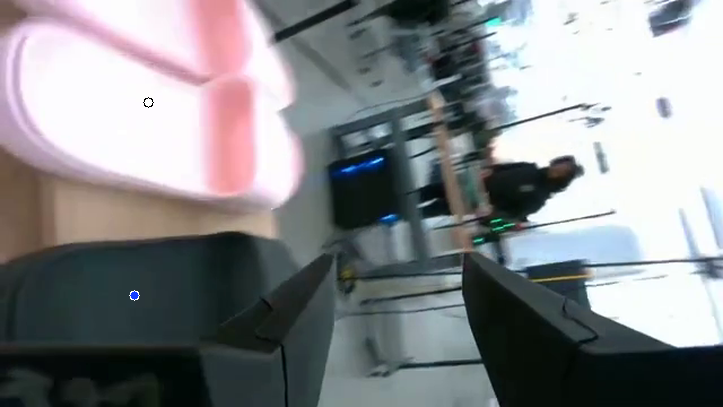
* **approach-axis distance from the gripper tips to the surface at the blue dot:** 2.9 in
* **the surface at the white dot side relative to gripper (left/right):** Left
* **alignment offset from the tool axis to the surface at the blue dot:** 5.4 in to the left, 2.4 in down
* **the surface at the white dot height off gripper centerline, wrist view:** 1.4 in up
